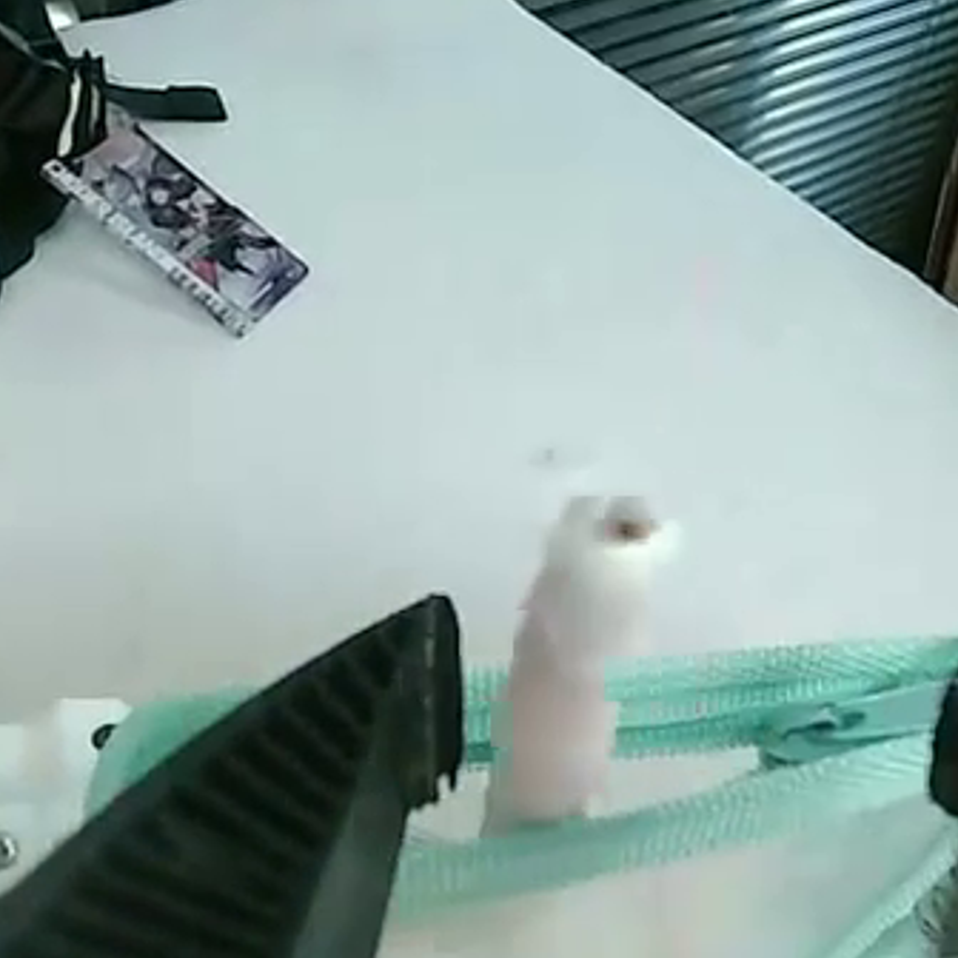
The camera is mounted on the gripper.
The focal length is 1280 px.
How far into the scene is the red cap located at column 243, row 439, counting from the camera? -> not in the image
